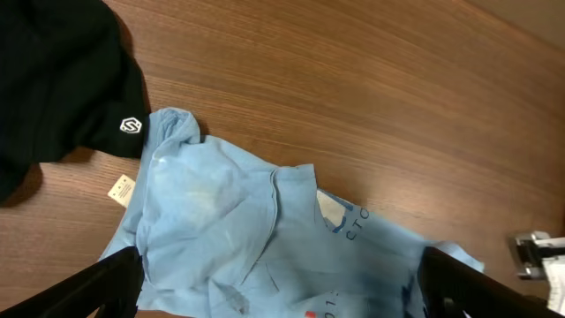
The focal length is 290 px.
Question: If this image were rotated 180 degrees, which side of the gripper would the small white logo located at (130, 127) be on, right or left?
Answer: Right

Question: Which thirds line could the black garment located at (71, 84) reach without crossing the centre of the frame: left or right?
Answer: Left

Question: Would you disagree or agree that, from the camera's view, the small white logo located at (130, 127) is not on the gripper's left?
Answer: Disagree

